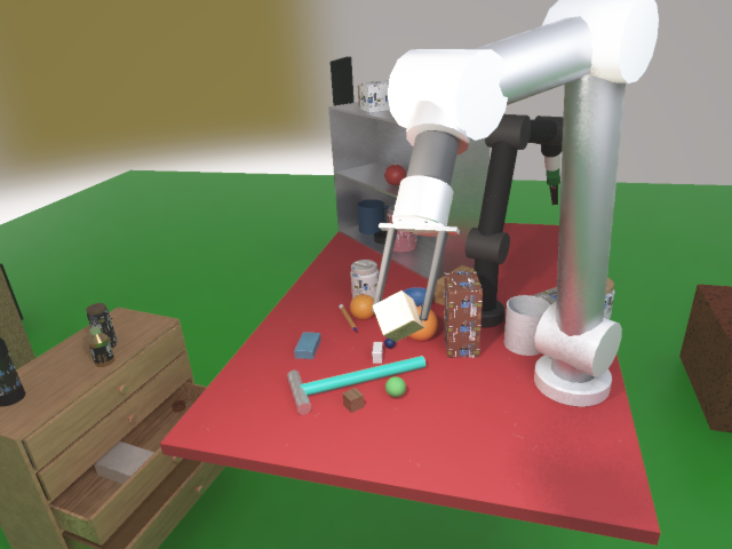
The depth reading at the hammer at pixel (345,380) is 107.1cm.
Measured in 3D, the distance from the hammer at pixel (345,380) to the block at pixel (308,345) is 15.5cm.
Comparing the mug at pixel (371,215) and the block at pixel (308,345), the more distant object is the mug.
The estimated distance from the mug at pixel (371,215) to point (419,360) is 76.4cm.
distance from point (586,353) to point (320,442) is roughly 49.3cm
